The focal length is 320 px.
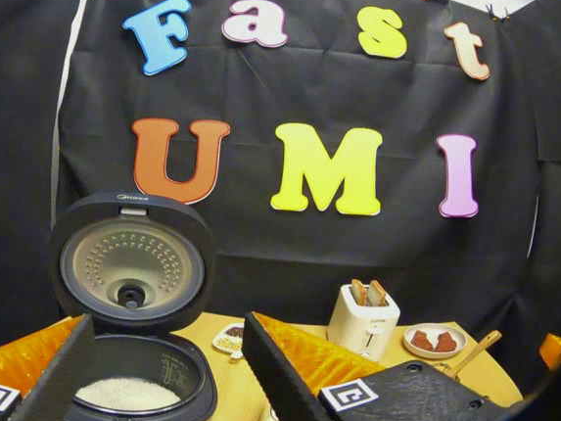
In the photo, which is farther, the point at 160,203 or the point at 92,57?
the point at 92,57

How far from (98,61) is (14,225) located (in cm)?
68.7

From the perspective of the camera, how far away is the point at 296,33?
85.0cm

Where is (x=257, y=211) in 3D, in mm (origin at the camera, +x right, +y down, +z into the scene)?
(-66, 5, 885)

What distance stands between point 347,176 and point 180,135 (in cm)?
50.7

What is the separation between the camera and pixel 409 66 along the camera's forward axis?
33.85 inches

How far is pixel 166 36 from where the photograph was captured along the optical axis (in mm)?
823

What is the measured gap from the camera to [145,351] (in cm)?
39.5

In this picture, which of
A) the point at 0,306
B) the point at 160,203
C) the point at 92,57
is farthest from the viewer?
the point at 92,57

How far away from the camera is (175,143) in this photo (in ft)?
2.82

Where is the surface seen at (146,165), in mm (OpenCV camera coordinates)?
(-394, -149, 855)

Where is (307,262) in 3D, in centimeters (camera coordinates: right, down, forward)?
(8.5, 17.0, 89.5)

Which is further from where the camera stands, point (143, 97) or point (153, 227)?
point (143, 97)

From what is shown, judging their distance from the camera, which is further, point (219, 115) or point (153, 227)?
point (219, 115)

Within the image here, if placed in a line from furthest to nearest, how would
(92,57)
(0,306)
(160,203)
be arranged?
(92,57)
(0,306)
(160,203)

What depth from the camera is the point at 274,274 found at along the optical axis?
35.10 inches

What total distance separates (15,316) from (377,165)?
4.139 feet

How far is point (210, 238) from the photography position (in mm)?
371

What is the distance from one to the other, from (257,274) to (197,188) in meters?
0.33

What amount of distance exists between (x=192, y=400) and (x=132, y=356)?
5.89 inches

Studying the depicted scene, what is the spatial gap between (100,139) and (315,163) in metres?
0.66

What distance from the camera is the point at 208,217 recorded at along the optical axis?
2.870 feet

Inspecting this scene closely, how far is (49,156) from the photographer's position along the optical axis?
770 millimetres
